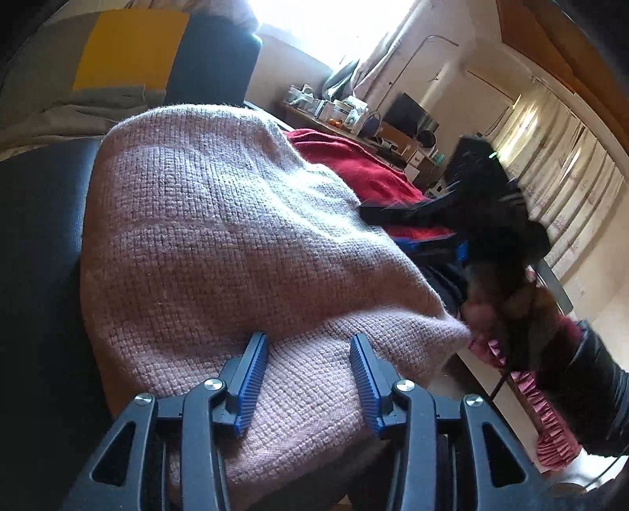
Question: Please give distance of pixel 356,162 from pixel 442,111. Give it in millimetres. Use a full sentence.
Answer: Taking depth into account, pixel 356,162 and pixel 442,111 are 2857 millimetres apart.

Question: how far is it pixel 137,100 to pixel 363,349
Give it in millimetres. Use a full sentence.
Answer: The straight-line distance between pixel 137,100 and pixel 363,349 is 860 millimetres.

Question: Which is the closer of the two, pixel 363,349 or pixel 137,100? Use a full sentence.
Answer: Pixel 363,349 and pixel 137,100 differ in depth, and the closer of them is pixel 363,349.

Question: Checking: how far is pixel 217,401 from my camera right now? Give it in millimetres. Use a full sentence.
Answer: The estimated depth of pixel 217,401 from the camera is 71 millimetres.

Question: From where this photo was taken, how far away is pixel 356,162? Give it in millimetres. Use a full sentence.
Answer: The distance between the camera and pixel 356,162 comes out to 451 millimetres.

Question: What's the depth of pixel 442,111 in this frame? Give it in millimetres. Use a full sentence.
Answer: The depth of pixel 442,111 is 2127 millimetres.

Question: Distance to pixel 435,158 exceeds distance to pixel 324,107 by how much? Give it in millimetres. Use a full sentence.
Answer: Subtracting the depth of pixel 324,107 from that of pixel 435,158 gives 1173 millimetres.

